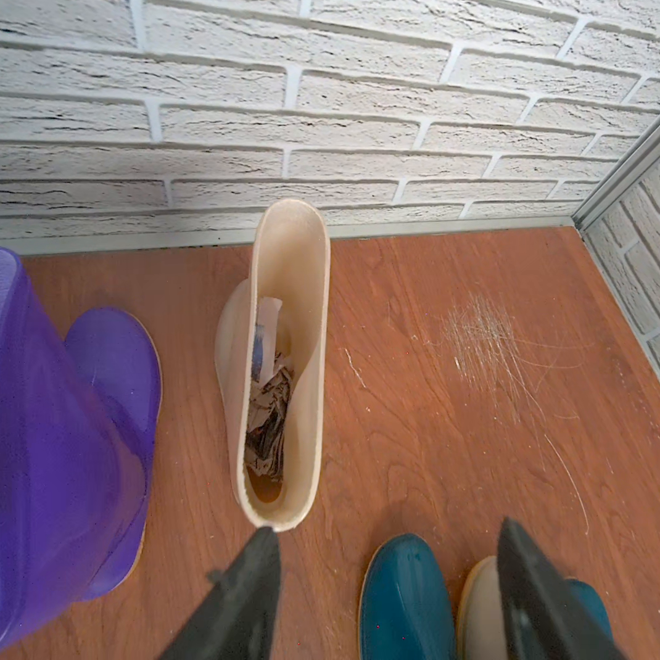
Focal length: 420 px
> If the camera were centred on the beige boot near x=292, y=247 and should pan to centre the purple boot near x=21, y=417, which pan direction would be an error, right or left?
right
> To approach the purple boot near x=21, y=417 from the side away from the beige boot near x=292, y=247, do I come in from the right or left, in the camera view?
left
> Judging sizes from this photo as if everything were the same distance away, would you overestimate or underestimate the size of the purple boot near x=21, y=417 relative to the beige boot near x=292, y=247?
overestimate
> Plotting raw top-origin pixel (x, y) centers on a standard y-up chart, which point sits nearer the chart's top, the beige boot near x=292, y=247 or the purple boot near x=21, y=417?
the purple boot
